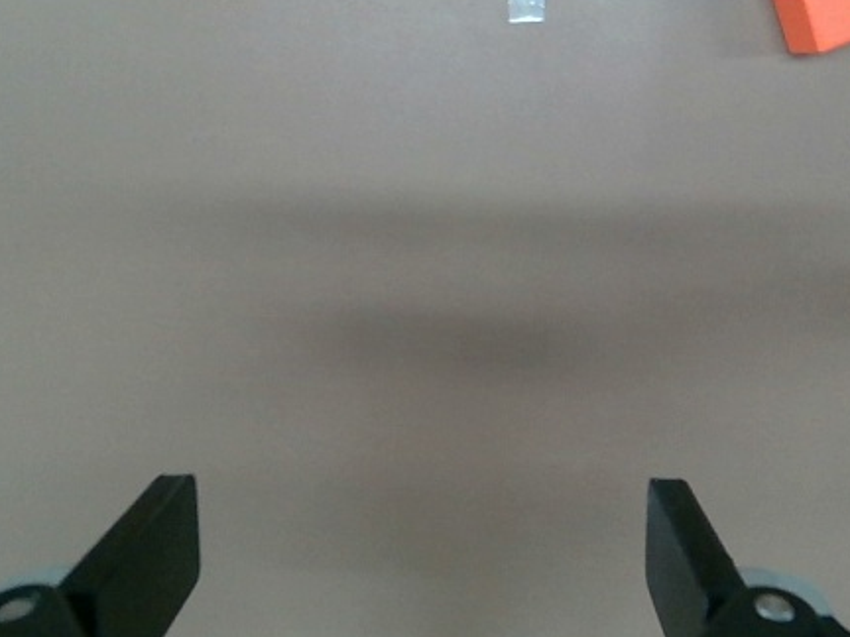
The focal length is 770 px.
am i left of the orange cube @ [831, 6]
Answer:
Yes.
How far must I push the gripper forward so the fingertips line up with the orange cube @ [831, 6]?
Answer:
32.8cm.
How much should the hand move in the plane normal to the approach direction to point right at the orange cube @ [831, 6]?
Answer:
23.5cm right, 16.0cm up.
